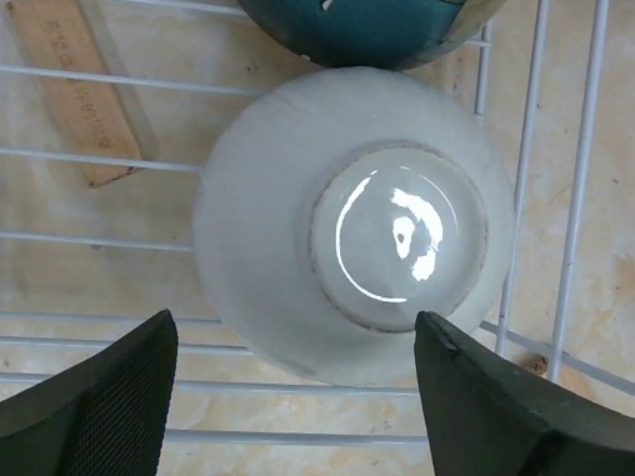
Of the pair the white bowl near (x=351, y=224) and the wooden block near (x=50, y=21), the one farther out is the wooden block.
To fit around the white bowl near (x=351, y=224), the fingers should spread ten centimetres.
